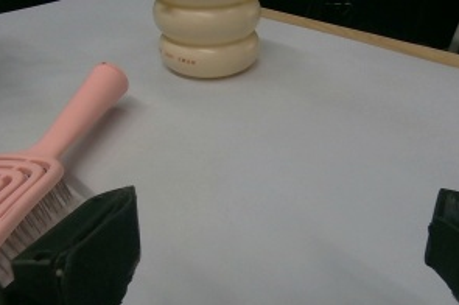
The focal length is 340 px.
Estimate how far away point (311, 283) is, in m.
0.168
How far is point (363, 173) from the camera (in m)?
0.228
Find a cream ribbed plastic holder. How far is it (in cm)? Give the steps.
Position in the image: (209, 41)
Edges: (161, 38), (257, 38)
Span in the image = 257 - 161 = 96 px
Actual span ≈ 9.3 cm
Depth = focal length * actual span / span in the image = 340 * 9.3 / 96 = 32.9 cm
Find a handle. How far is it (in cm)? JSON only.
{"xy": [103, 89], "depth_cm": 25.3}
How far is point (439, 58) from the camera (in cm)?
37.4
